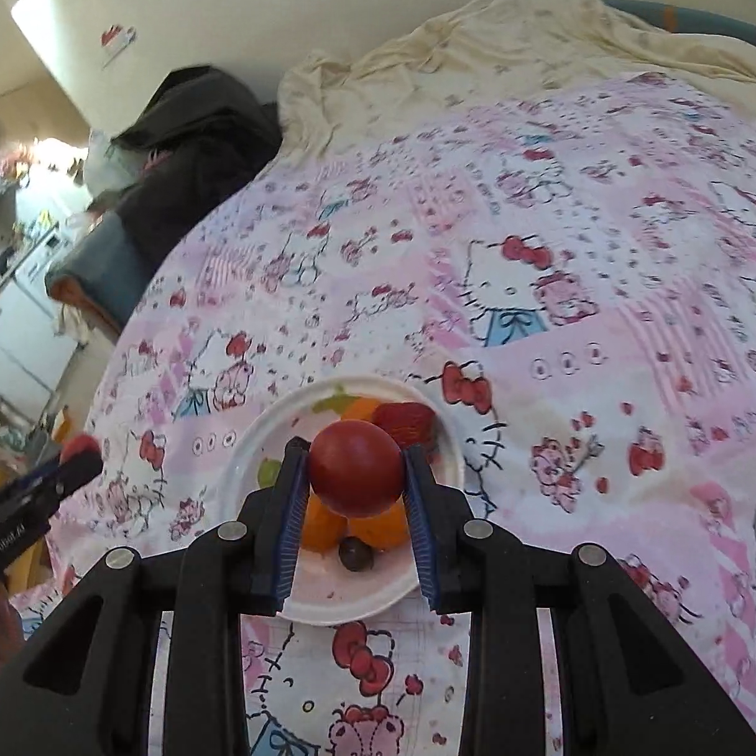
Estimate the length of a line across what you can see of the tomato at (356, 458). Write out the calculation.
Physical size ≈ 3.1 cm
Opposite edges: (356, 420), (356, 517)
Apparent size = 517 - 420 = 97 px
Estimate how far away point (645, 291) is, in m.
0.238
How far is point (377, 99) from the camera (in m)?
0.967
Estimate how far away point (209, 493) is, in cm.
32.4
